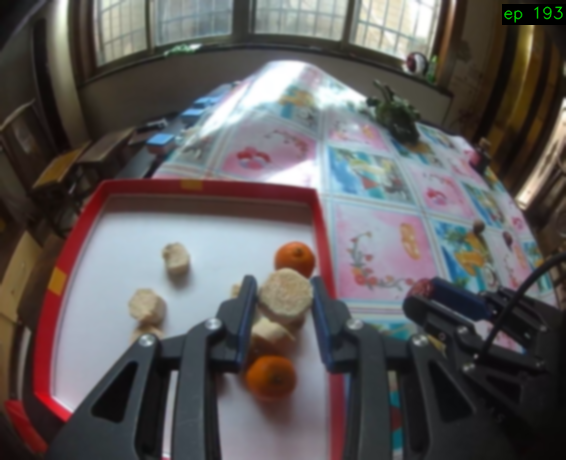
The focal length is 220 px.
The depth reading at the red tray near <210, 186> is 23 centimetres.
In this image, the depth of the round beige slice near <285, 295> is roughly 11 centimetres.
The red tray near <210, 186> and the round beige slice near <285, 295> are 16 centimetres apart.
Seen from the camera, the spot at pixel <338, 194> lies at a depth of 28 centimetres.
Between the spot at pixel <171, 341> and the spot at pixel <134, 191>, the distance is 22 centimetres.
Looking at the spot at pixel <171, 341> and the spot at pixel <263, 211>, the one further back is the spot at pixel <263, 211>.
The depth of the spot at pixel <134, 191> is 22 centimetres.
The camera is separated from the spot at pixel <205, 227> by 22 centimetres.
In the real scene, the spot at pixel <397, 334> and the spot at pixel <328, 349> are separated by 14 centimetres, point to point.
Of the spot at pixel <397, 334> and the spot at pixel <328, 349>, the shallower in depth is the spot at pixel <328, 349>.
